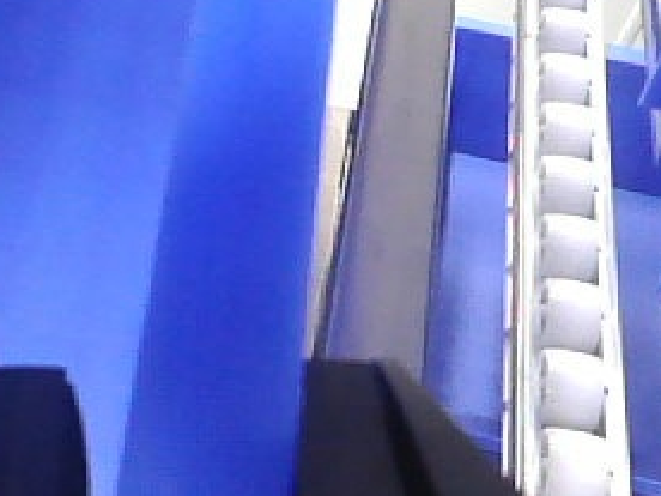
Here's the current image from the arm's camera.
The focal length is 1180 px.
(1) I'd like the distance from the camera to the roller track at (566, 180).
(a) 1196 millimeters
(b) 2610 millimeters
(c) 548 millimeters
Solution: c
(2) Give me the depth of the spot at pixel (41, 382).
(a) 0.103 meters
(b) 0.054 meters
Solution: a
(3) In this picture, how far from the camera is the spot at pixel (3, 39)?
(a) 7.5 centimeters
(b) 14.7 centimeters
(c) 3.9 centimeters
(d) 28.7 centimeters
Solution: d
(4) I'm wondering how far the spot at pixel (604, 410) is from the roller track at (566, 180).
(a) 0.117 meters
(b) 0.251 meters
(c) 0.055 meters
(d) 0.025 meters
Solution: a
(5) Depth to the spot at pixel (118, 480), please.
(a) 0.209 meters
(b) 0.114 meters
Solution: b
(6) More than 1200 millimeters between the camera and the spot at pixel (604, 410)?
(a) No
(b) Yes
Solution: a
